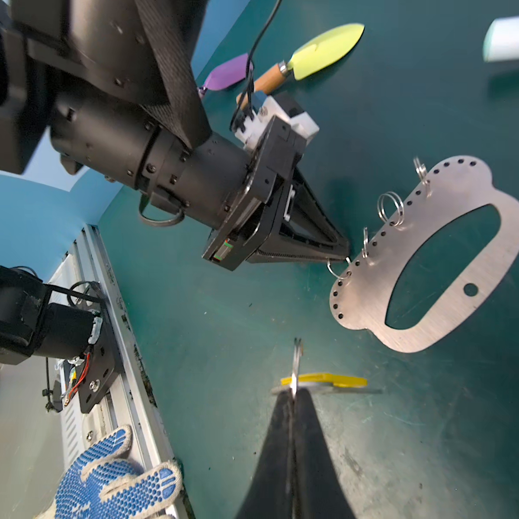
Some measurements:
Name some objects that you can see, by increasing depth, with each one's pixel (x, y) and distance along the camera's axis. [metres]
blue white glove: [100, 484]; 0.265 m
yellow plastic object: [328, 47]; 0.364 m

